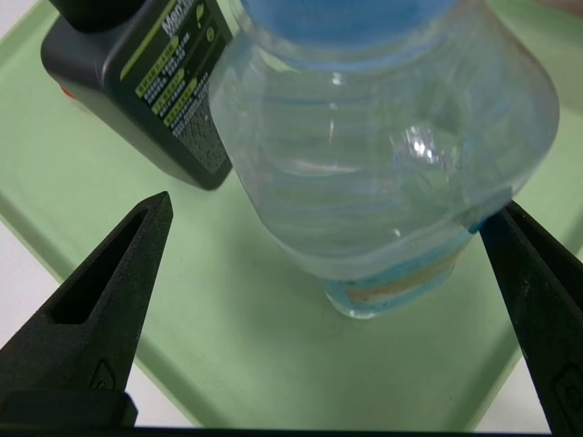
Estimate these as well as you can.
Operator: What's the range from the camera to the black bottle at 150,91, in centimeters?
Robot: 14.6 cm.
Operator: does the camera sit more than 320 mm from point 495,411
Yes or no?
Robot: No.
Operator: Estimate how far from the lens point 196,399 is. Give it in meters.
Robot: 0.187 m.
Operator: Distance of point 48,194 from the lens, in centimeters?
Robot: 24.8 cm.
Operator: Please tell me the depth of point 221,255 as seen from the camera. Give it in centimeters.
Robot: 21.0 cm.
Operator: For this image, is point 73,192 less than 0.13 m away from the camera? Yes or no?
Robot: No.
